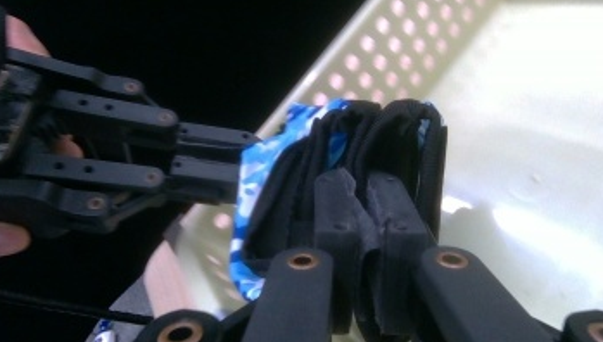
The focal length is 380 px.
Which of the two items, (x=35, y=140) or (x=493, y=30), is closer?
(x=35, y=140)

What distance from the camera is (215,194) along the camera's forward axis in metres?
0.174

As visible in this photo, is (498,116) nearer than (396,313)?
No

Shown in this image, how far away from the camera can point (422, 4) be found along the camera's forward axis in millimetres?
234

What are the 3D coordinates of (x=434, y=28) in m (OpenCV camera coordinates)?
(0.089, -0.095, 0.247)

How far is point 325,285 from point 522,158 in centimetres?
18.3

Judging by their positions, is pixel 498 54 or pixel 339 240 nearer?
pixel 339 240

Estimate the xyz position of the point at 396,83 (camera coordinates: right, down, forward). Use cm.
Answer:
(6.4, -5.8, 24.8)

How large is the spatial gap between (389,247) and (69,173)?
0.133m

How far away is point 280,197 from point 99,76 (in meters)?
0.105

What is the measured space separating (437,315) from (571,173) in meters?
0.168

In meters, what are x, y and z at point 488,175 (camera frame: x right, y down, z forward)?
(0.106, 0.002, 0.208)

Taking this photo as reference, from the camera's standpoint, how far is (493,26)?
0.265 meters

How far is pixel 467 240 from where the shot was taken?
195 mm

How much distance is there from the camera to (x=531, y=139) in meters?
0.204

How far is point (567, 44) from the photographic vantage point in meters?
0.221

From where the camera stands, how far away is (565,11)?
0.234 meters

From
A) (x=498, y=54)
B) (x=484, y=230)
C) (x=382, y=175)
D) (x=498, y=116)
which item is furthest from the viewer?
(x=498, y=54)

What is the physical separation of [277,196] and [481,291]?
3.51 inches

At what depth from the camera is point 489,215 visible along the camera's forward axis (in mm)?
195

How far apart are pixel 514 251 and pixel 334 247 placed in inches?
5.58

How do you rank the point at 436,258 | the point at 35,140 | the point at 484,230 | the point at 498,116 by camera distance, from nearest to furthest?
the point at 436,258 < the point at 35,140 < the point at 484,230 < the point at 498,116

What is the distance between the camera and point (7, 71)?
0.159m
